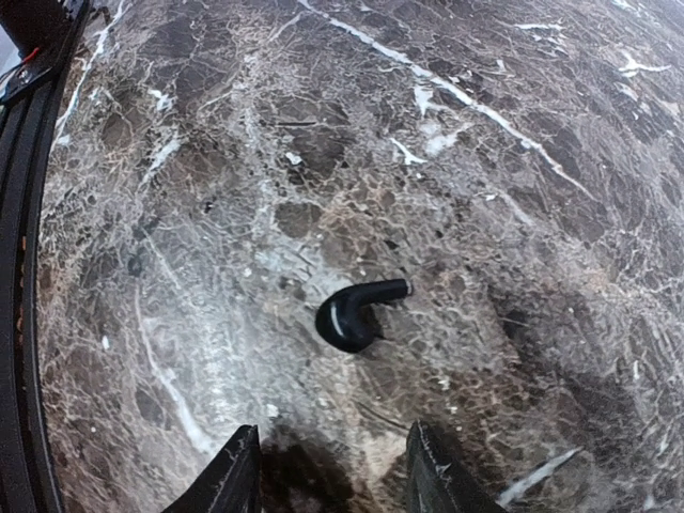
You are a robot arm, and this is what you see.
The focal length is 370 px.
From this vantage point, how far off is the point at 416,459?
8.6cm
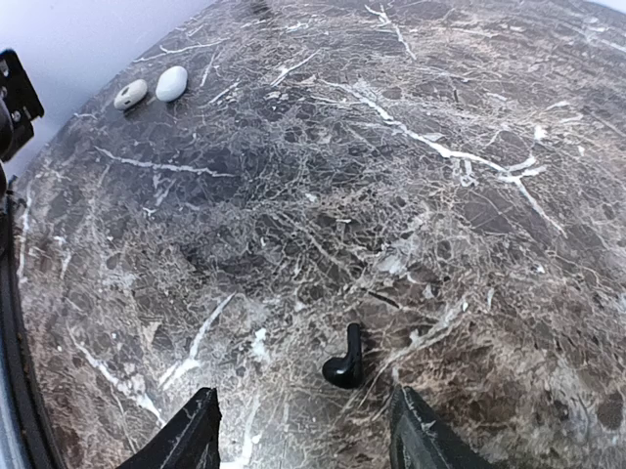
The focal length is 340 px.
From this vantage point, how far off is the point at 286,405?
14.4cm
